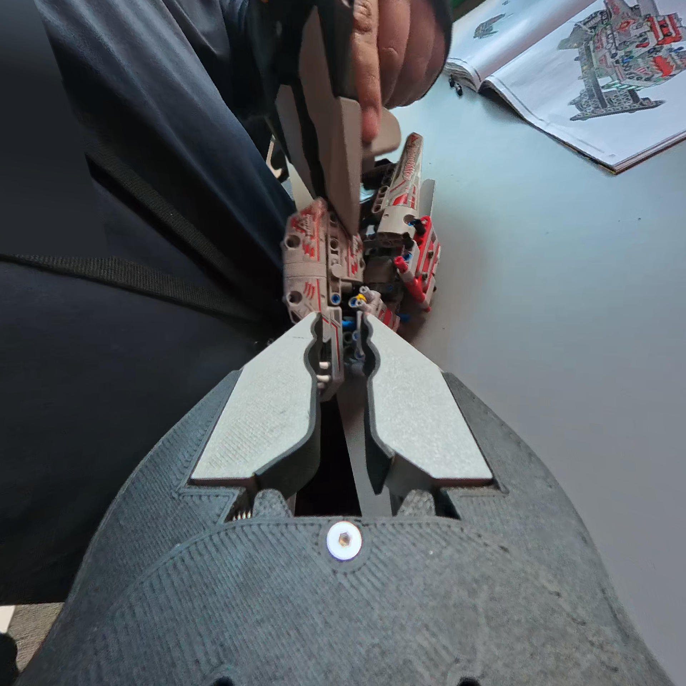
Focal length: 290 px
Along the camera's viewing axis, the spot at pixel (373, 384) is 0.090 metres out.
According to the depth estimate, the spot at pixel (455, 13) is 0.414 metres from the camera.
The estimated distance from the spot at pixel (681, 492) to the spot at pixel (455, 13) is 0.614 metres.
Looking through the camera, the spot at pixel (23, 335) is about 0.131 metres away.
